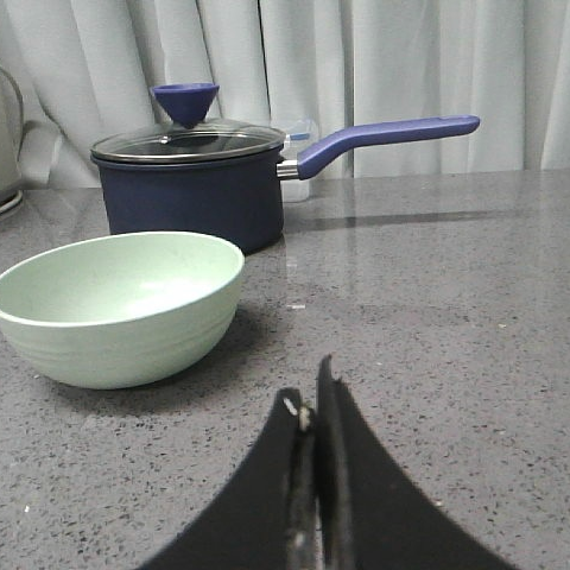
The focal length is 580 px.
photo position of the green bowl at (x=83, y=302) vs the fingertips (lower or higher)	higher
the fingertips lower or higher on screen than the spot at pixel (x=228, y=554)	higher
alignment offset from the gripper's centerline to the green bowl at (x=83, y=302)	left: 6 in; down: 3 in
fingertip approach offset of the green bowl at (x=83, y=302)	10 in
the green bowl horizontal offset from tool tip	left: 6 in
